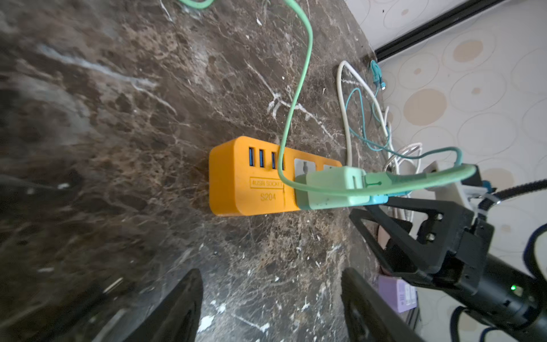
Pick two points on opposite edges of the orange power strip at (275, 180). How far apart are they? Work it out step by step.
Physical size: about 4.7 cm
Opposite edges: (275, 144), (276, 212)
Size in the image = sqrt((276 - 275)^2 + (212 - 144)^2) = 68 px
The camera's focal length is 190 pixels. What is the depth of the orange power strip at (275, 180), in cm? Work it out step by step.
Distance = focal length * physical size / size in the image = 190 * 4.7 / 68 = 13.1 cm
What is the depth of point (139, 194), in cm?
10.5
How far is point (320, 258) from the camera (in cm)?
22.6
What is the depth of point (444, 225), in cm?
17.6
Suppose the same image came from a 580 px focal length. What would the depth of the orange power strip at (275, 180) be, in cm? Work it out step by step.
Distance = focal length * physical size / size in the image = 580 * 4.7 / 68 = 40.1 cm
